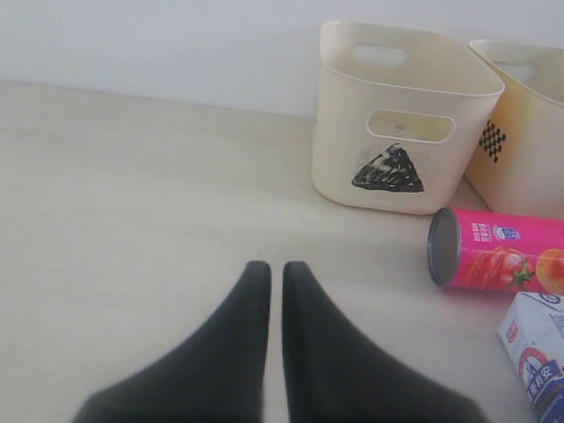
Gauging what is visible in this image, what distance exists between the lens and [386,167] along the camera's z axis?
0.45m

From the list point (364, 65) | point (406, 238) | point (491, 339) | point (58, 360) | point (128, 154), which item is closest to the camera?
point (58, 360)

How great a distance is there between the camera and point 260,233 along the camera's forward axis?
0.44 m

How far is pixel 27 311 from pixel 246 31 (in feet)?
1.46

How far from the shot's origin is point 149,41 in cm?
63.1

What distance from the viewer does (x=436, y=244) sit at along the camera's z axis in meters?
0.41

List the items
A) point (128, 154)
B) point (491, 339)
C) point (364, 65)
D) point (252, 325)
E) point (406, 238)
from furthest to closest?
1. point (364, 65)
2. point (128, 154)
3. point (406, 238)
4. point (491, 339)
5. point (252, 325)

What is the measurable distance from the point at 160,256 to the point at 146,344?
93 mm

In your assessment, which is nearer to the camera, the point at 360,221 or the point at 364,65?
the point at 360,221

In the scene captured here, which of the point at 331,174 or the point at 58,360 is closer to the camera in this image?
the point at 58,360

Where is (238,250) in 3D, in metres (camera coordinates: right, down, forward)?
(-0.040, 0.036, 0.417)

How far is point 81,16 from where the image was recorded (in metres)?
0.61

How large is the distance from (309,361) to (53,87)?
0.73m

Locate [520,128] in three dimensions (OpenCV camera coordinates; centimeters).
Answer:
(23.7, -8.3, 44.8)

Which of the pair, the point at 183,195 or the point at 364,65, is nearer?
the point at 183,195

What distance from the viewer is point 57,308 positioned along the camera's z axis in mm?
345

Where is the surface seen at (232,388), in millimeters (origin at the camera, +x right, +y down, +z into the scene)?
(-6, 23, 60)

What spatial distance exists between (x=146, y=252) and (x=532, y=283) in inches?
12.84

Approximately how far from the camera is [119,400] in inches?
2.23

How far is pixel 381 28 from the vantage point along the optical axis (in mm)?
599

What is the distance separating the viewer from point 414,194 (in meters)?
0.47

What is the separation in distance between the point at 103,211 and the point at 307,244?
0.663ft

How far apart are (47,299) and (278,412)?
194 mm
